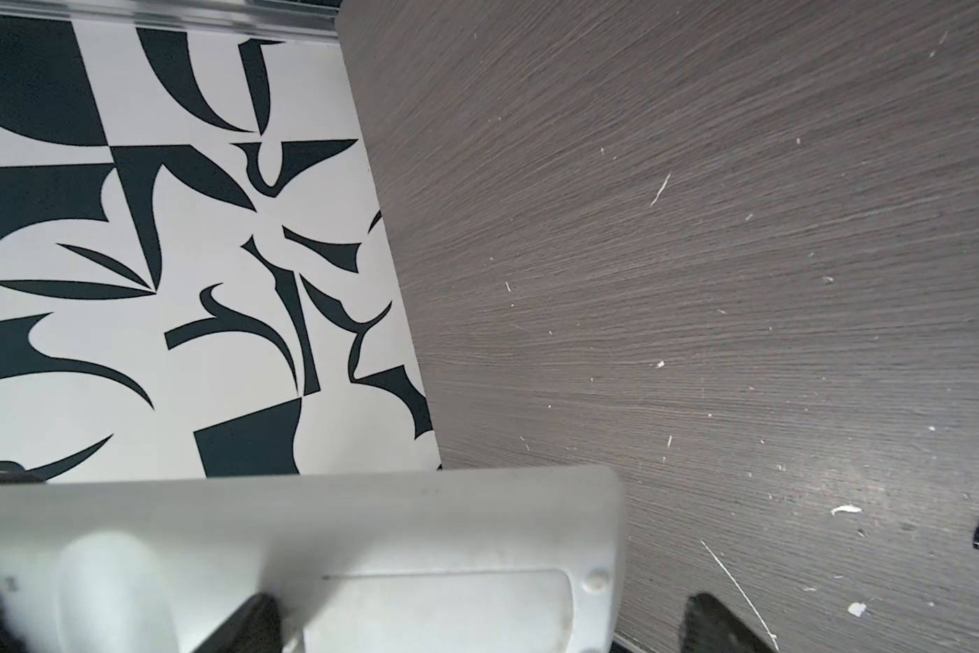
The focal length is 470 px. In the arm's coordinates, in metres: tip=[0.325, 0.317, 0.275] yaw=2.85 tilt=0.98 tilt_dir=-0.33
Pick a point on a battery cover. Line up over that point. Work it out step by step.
Battery cover: at (431, 622)
Spot straight below the gripper: (489, 609)
Gap right in the picture ≈ -0.006 m
Gap up in the picture ≈ -0.003 m
Picture right, in the arm's axes = (cos(yaw), sin(yaw)) = (cos(2.85), sin(2.85)) = (-0.958, 0.287)
Picture up, in the arm's axes = (-sin(yaw), cos(yaw)) = (-0.287, -0.958)
Move = gap right × picture right + gap up × picture up = -0.006 × (-0.958, 0.287) + (-0.003) × (-0.287, -0.958) = (0.007, 0.001) m
Target = tip + move = (0.325, 0.317) + (0.007, 0.001) = (0.332, 0.318) m
Length of the move = √(0.007² + 0.001²) = 0.007 m
Already lined up (within 0.02 m)? 0.007 < 0.02, so yes
